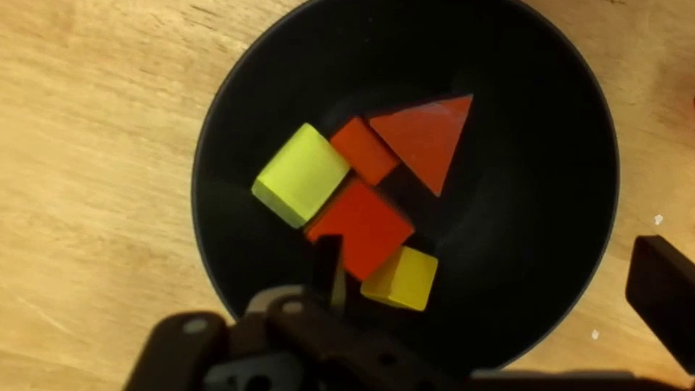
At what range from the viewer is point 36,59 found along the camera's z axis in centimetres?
25.1

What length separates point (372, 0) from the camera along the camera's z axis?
201mm

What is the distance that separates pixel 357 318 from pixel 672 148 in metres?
0.196

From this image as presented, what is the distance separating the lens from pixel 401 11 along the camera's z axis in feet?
0.706

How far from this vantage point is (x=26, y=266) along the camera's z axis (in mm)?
273

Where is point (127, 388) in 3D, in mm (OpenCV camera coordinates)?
(-37, 32, 92)

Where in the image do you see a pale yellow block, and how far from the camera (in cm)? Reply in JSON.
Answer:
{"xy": [302, 174], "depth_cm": 22.9}

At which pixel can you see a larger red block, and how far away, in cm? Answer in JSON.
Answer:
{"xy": [364, 230], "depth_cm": 24.0}

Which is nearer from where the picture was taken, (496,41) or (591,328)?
(496,41)

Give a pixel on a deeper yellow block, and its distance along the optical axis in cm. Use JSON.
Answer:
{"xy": [403, 280], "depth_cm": 24.9}

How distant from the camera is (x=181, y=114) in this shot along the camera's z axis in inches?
10.25

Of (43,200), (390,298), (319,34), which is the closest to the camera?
(319,34)

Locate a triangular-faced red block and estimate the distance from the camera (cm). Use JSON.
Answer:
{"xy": [426, 139], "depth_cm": 22.6}

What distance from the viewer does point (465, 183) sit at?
0.274 meters

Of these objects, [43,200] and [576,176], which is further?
[43,200]

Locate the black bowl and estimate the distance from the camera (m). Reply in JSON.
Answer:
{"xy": [524, 112], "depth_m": 0.246}

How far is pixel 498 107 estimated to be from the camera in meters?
0.256

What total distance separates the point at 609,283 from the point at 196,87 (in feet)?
0.813

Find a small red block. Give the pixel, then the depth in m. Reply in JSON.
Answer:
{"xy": [364, 149], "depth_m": 0.229}

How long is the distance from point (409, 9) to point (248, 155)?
0.294 feet

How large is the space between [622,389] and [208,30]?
0.742 ft

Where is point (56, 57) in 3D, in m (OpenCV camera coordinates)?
(-0.128, -0.061, 0.251)

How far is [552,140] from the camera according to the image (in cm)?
23.9
